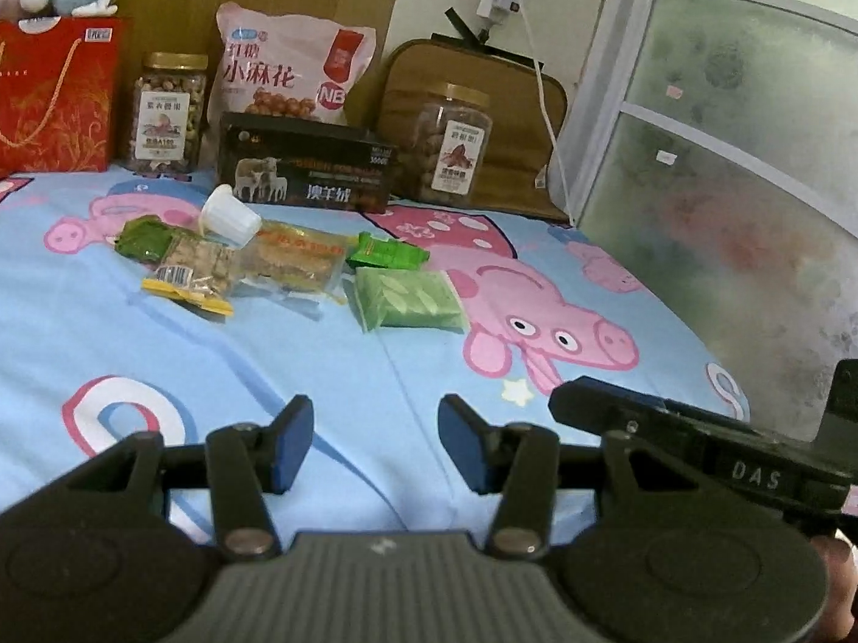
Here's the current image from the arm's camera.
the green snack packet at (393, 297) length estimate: 8 cm.
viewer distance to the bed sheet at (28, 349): 21 cm.
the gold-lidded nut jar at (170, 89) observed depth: 47 cm.
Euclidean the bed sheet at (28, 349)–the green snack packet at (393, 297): 25 cm.
